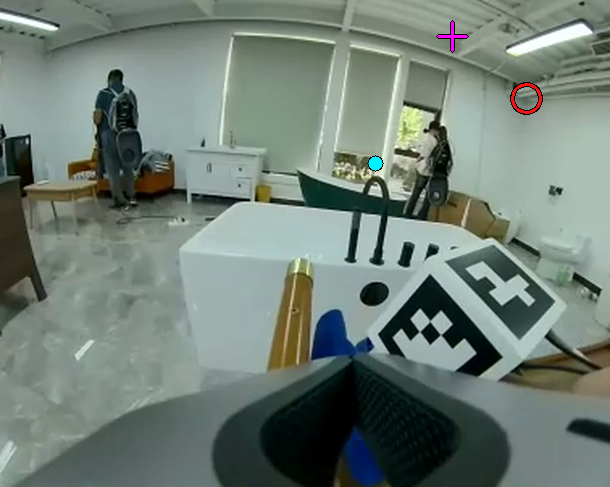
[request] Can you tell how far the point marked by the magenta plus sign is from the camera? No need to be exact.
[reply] 8 ft.
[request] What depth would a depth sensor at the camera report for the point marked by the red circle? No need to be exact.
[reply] 9 ft.
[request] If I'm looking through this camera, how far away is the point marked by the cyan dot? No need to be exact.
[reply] 12 ft.
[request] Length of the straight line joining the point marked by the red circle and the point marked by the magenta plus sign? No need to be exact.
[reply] 6 ft.
